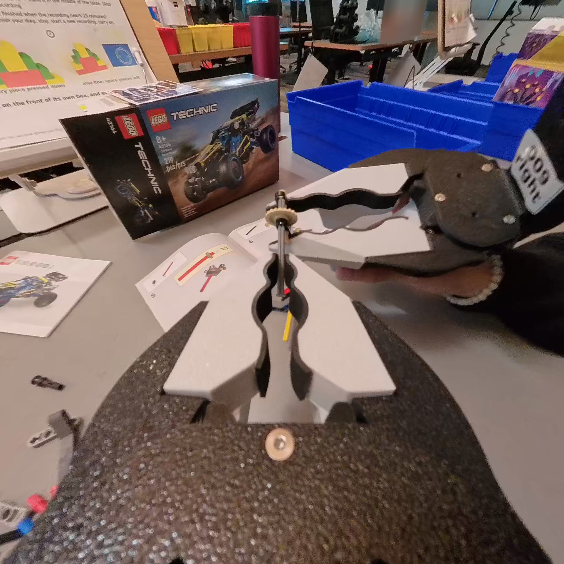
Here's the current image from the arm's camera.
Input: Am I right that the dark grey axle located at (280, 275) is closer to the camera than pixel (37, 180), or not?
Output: Yes
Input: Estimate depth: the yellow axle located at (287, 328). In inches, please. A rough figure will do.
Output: 8 in
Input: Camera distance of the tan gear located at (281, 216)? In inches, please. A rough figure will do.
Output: 6 in
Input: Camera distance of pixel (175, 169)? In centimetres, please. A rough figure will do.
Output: 29 cm
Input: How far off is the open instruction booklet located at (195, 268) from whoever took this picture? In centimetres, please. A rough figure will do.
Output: 26 cm
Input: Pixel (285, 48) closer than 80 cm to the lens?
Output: No
